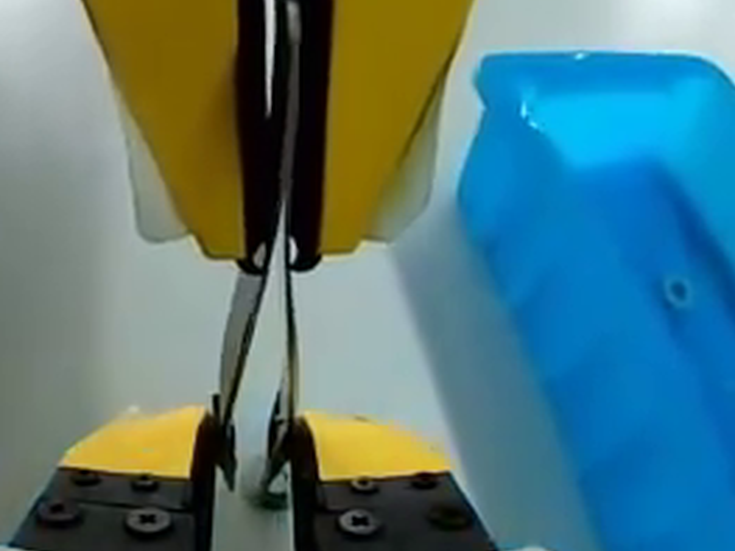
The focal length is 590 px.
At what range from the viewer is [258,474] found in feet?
0.456

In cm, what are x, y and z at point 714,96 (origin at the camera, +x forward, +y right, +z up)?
(20.1, 14.2, 6.2)

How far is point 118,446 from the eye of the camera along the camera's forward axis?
0.289 feet

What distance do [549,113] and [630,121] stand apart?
0.148 feet

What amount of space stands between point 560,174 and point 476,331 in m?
0.054

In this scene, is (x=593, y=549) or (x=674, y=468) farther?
(x=593, y=549)

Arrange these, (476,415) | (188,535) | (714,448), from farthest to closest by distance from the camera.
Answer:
1. (476,415)
2. (714,448)
3. (188,535)

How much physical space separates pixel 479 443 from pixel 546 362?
0.096 feet

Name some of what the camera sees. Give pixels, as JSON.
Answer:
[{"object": "tweezers", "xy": [238, 328]}]

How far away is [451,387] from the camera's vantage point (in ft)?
0.536

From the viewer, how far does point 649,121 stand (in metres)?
0.210

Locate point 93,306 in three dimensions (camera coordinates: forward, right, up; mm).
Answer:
(155, -76, -11)

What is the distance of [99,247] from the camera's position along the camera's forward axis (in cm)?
16.6

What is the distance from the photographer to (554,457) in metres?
0.156

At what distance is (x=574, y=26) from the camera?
0.984 ft

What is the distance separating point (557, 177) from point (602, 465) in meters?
0.075

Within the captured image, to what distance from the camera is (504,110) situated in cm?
15.9

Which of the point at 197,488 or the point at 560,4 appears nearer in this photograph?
the point at 197,488
